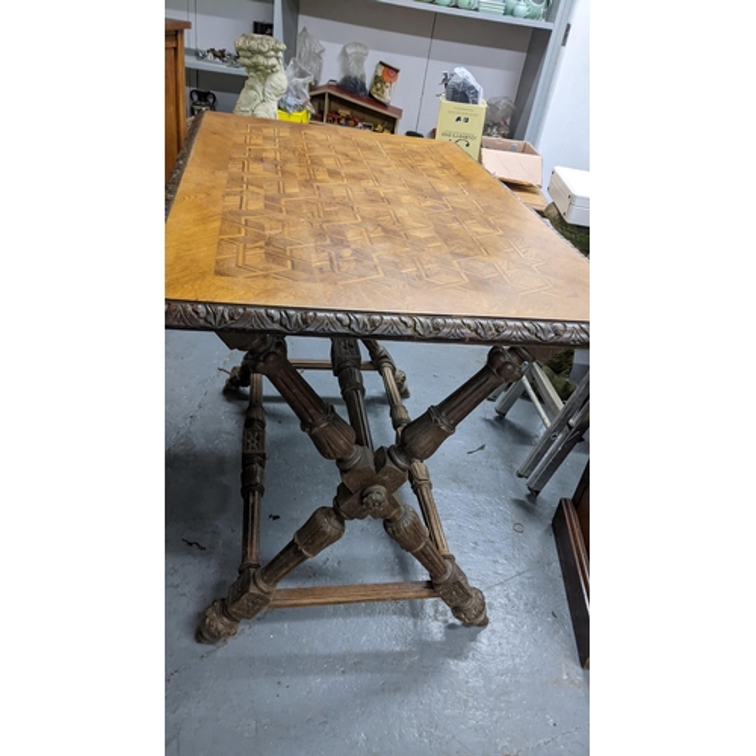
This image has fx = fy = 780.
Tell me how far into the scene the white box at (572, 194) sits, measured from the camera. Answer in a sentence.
The camera's distance to the white box at (572, 194) comes out to 2.66 m.
